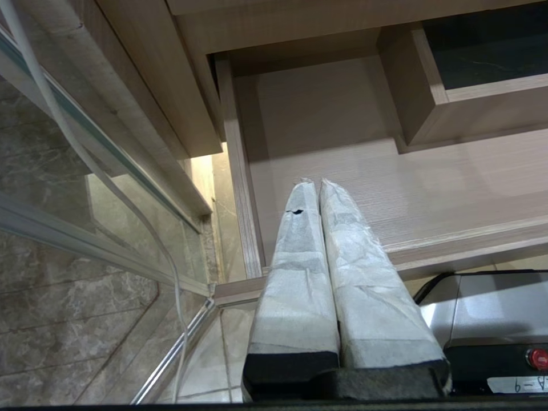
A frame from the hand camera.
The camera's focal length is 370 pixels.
checking depth order, the spot at pixel 373,182 or the spot at pixel 248,23 nearer the camera?
=> spot at pixel 248,23
Estimate the camera's range to the spot at pixel 414,140. In m, please.
=> 0.514
Tell me which of the spot at pixel 377,32 and the spot at pixel 49,309 sits nearer to the lens.
=> spot at pixel 377,32
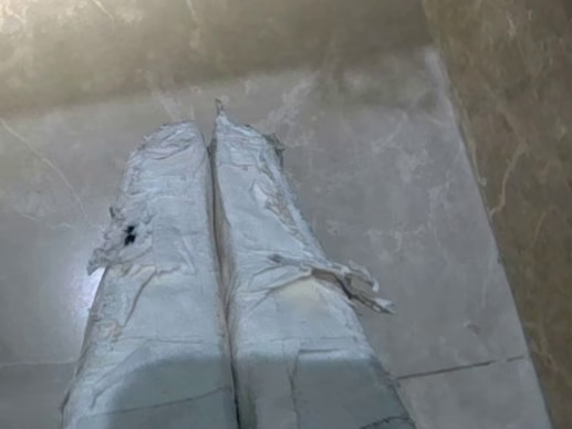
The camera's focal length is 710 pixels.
Estimate the camera's range to the spot at pixel 508,110. In m, please.
=> 0.728
